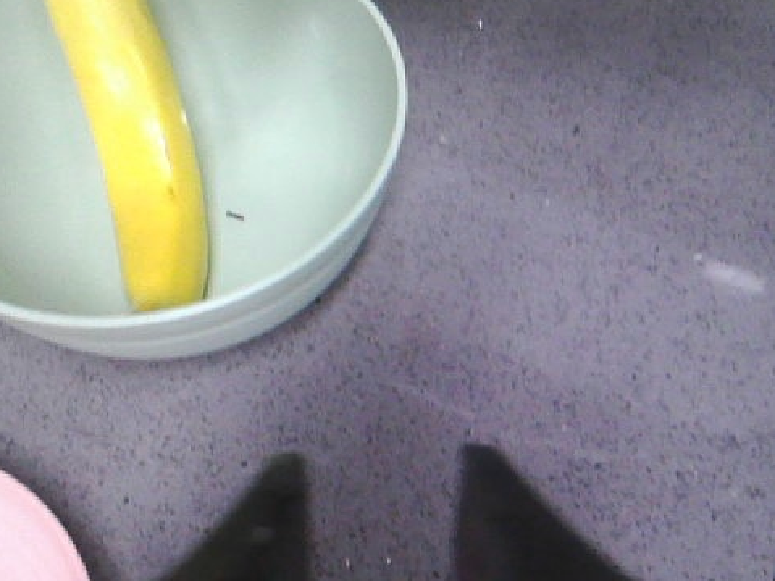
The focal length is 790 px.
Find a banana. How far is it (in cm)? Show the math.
Position in the image: (97, 7)
Endpoints: (94, 138), (183, 113)
Size in pixels = √((183 - 94)² + (138 - 113)²) = 92 px
Real size ≈ 3.7 cm
Distance from the camera = focal length × real size / size in pixels = 790 × 3.7 / 92 = 31.8 cm
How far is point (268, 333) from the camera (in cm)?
35.4
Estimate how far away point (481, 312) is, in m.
0.359
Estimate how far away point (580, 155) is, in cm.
40.3
